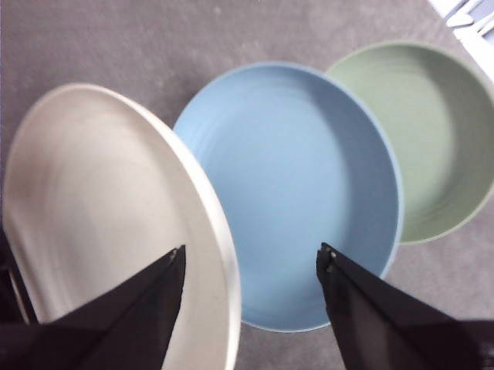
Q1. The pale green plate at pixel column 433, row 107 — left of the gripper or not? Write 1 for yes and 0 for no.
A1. 0

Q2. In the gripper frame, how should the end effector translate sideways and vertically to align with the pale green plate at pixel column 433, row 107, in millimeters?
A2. right: 171 millimeters and up: 24 millimeters

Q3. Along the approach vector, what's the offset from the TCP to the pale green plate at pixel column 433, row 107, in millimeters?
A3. 224 millimeters

